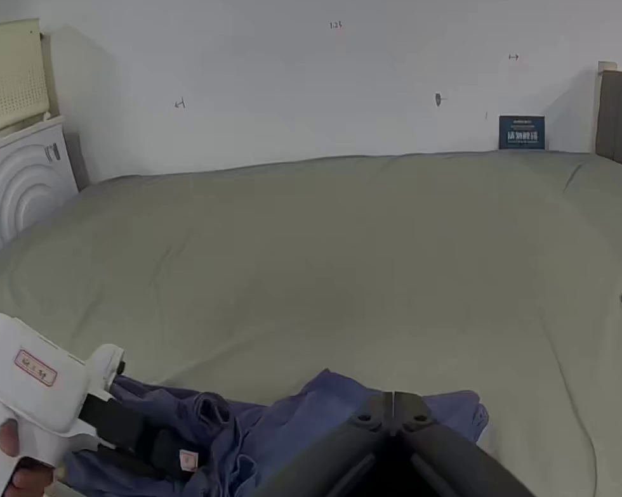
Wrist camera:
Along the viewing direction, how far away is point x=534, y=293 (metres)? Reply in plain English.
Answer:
The estimated depth of point x=534, y=293 from the camera is 0.423m.
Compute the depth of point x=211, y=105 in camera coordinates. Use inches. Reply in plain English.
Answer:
Seen from the camera, point x=211, y=105 lies at a depth of 51.2in.
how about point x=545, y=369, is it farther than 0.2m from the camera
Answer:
Yes.
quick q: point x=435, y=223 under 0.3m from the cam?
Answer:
No.
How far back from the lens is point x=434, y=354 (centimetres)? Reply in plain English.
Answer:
From the lens, point x=434, y=354 is about 37.8cm away.
